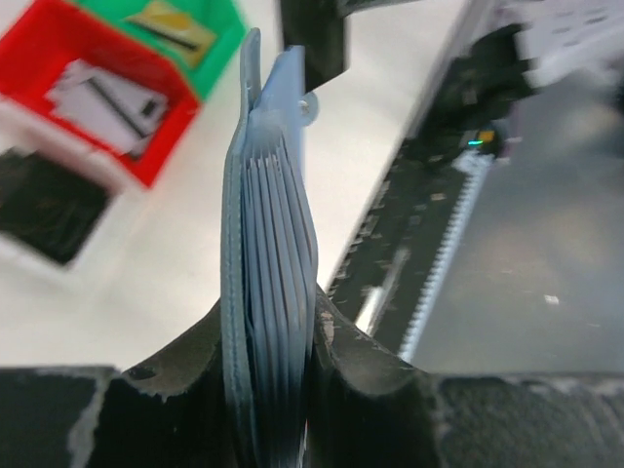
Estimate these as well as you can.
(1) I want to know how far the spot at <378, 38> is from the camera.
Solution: 62.1 centimetres
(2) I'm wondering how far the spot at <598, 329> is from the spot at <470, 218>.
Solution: 25.7 centimetres
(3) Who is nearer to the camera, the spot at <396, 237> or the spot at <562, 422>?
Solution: the spot at <562, 422>
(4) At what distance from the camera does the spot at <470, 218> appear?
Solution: 60.4 centimetres
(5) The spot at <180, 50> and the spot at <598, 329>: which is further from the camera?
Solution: the spot at <598, 329>
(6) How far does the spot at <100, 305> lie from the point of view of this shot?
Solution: 41.6 centimetres
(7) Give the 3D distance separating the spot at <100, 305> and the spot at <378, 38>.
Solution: 51.8 centimetres
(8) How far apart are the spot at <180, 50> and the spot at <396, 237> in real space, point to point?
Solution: 35.6 centimetres
